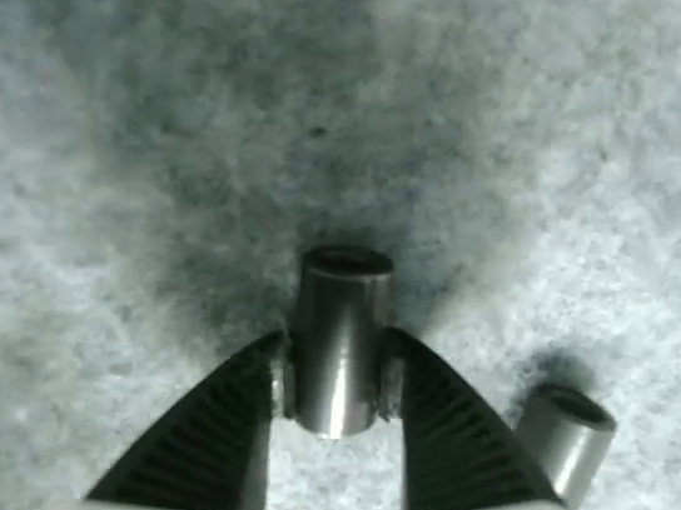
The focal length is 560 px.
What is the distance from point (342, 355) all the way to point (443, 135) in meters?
0.053

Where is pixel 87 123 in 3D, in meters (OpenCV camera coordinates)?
(-0.052, -0.027, 0.119)

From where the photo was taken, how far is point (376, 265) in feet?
0.377

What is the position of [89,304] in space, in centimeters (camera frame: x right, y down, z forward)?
(-5.7, 1.1, 13.2)

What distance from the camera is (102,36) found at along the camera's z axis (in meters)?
0.114

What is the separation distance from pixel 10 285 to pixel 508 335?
0.116 metres

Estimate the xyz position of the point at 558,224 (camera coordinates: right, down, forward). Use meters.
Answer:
(0.051, -0.007, 0.130)

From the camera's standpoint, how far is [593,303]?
0.137 metres

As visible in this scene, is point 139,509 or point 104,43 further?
point 104,43

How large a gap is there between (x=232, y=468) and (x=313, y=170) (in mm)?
63

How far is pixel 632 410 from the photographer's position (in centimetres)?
14.7

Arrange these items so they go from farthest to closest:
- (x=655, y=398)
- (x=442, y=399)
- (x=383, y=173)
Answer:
(x=655, y=398), (x=383, y=173), (x=442, y=399)

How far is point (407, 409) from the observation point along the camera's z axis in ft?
0.336

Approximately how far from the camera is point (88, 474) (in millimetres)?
147

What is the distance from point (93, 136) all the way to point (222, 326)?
0.050 m

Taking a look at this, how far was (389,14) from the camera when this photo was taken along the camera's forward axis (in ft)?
0.377

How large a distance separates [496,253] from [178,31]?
0.084 meters

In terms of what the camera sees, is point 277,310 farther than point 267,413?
Yes

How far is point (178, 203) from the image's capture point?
125 millimetres

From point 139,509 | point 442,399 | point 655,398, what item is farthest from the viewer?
point 655,398

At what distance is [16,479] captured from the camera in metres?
0.145

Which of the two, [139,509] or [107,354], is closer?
[139,509]

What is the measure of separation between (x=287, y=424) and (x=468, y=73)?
0.312ft
